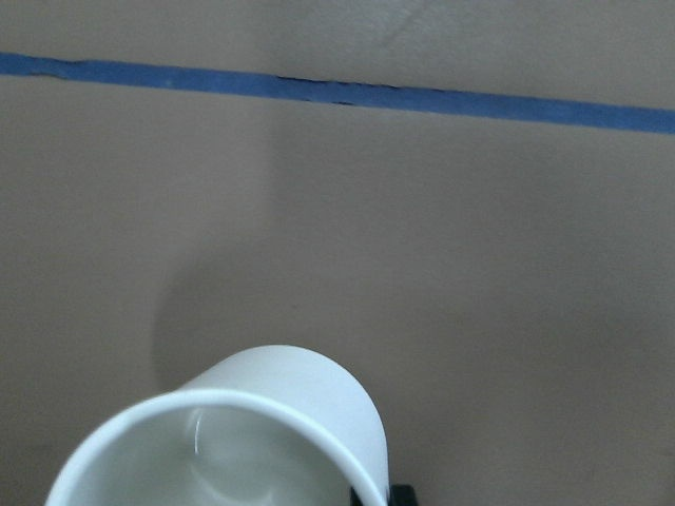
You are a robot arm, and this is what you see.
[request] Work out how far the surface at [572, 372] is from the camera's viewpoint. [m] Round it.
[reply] 0.21 m
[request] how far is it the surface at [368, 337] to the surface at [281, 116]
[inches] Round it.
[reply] 4 in
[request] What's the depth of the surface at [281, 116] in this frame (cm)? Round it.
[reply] 21 cm
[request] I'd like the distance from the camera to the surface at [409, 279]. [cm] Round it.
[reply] 21 cm
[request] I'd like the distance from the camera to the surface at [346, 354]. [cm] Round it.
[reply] 21 cm
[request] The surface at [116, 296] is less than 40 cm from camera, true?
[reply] yes
